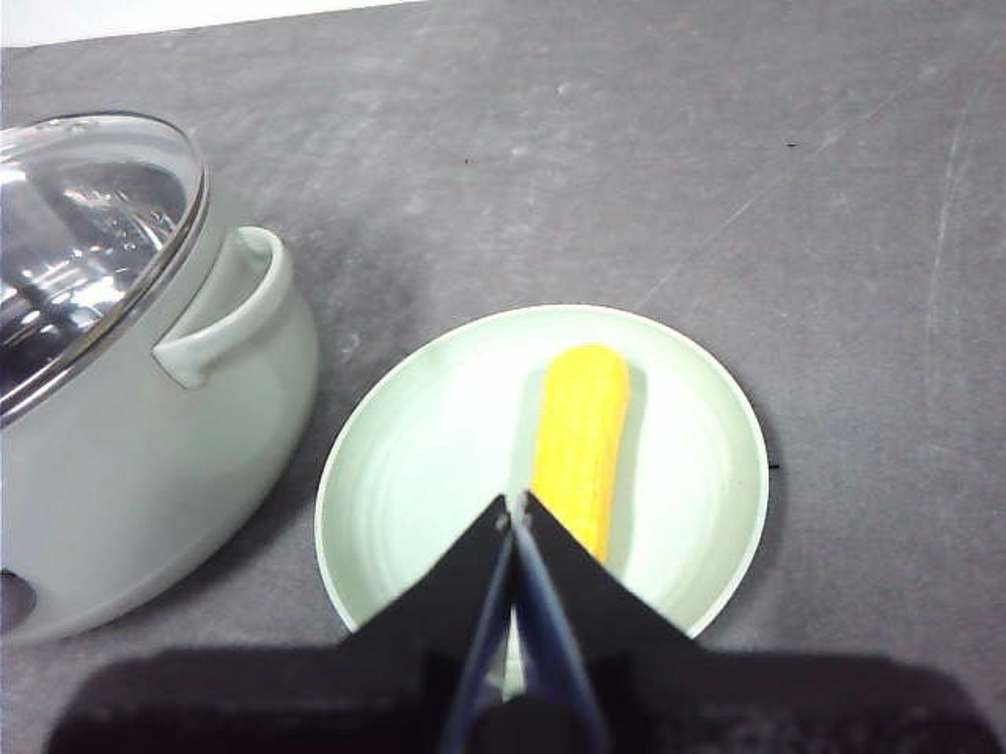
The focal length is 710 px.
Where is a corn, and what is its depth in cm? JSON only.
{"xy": [579, 445], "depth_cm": 29.9}
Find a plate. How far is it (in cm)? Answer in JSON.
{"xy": [409, 470], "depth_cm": 35.2}
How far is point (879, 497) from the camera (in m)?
0.298
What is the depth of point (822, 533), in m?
0.294
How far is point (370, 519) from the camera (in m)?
0.335
